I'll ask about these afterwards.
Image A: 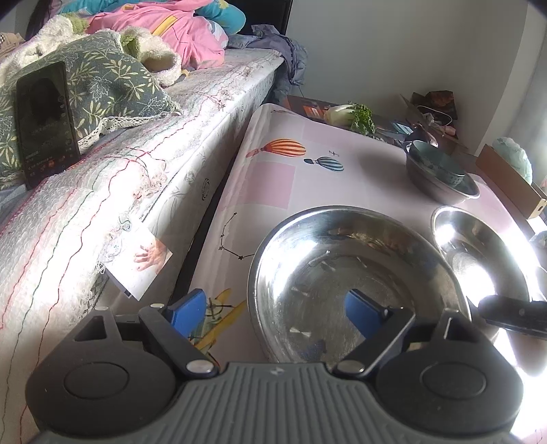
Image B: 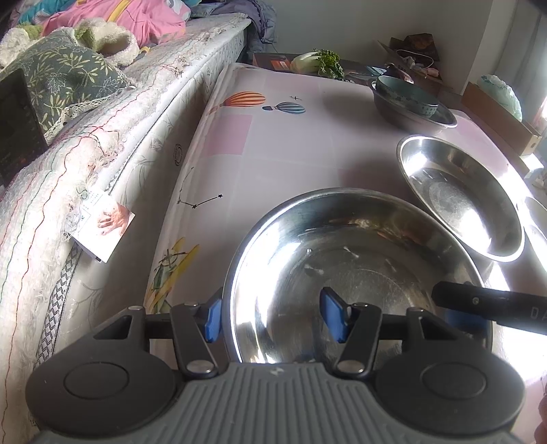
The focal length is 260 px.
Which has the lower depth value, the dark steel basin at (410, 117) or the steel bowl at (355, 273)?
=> steel bowl
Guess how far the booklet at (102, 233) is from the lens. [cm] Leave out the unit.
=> 18.9
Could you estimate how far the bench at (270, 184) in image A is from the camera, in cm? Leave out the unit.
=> 30.0
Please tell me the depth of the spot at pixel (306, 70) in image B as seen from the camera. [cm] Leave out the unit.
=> 50.7
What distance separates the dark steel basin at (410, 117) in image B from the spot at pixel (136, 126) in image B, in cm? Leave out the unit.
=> 36.3
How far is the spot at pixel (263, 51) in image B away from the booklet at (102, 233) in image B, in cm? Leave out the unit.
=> 173.6
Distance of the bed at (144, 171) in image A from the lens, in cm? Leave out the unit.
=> 18.7
